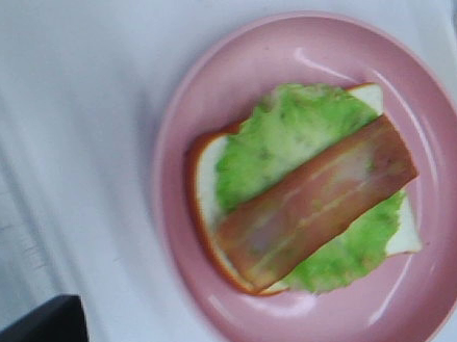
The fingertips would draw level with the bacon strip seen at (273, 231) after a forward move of 142 millimeters.
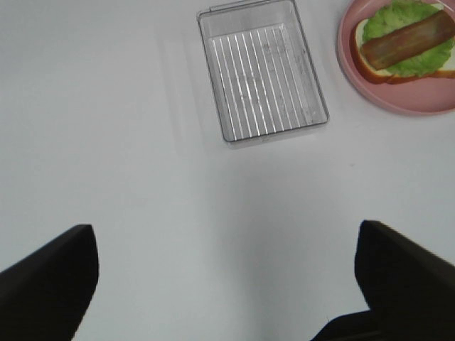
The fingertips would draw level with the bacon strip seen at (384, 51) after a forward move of 379 millimeters.
